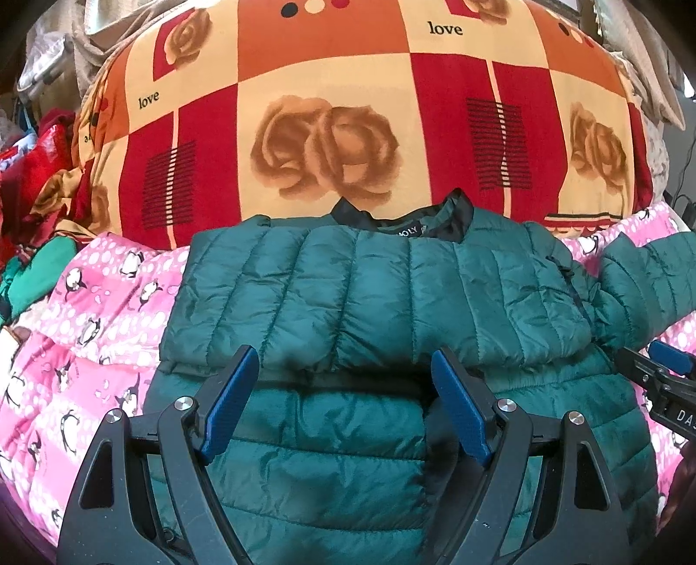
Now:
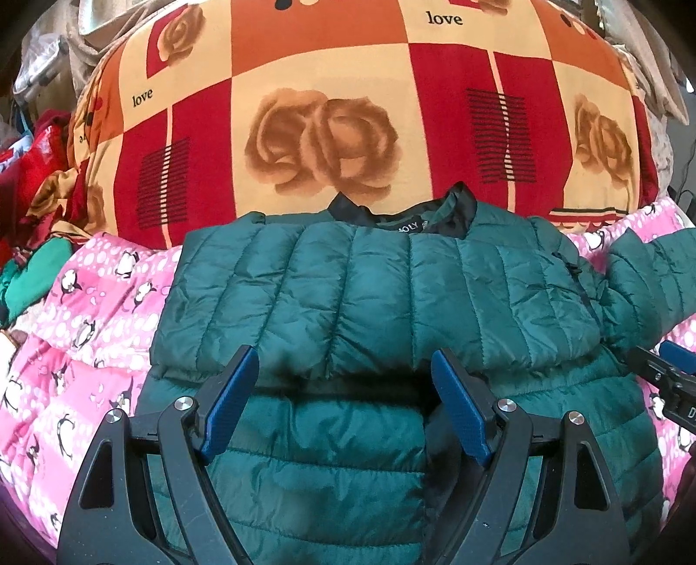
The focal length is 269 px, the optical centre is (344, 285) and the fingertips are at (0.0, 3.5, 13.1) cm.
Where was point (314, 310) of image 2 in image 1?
[320, 308]
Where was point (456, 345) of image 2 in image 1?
[453, 341]
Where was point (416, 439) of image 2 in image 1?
[417, 429]
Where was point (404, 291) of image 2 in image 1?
[405, 291]
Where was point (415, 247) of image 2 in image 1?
[415, 250]
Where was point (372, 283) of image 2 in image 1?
[375, 284]
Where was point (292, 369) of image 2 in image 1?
[300, 362]
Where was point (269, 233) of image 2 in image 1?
[275, 236]
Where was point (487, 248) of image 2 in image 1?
[483, 252]
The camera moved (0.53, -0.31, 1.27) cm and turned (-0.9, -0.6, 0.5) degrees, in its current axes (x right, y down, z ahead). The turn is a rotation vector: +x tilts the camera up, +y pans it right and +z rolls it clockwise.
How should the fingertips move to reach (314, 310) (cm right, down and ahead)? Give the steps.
Same point in image 1: (320, 308)
Lens distortion: small
Corrected for the turn = (320, 308) rotated by (0.9, 0.6, -0.5) degrees = (323, 304)
Parallax in x = 323 - 314 = 9 px, too small to triangulate
Depth: about 18.2 cm
Right of the camera = (x - centre x) * depth / focal length = (314 - 344) * 18.2 / 269 = -2.0 cm
Down from the camera = (y - centre y) * depth / focal length = (310 - 285) * 18.2 / 269 = 1.7 cm
From the fingertips = (right, down, depth) - fingertips = (-2.0, 1.7, 18.2) - (0.0, 3.5, 13.1) = (-2.0, -1.8, 5.1) cm
Between the fingers? no
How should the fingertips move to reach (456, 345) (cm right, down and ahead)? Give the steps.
Same point in image 1: (453, 341)
Lens distortion: small
Corrected for the turn = (453, 341) rotated by (0.9, 0.6, -0.5) degrees = (456, 336)
Parallax in y = 336 - 345 = -9 px, too small to triangulate
Depth: about 15.6 cm
Right of the camera: about 7.0 cm
Down from the camera: about 3.8 cm
From the fingertips = (right, down, depth) - fingertips = (7.0, 3.8, 15.6) - (0.0, 3.5, 13.1) = (7.0, 0.3, 2.5) cm
Between the fingers? no
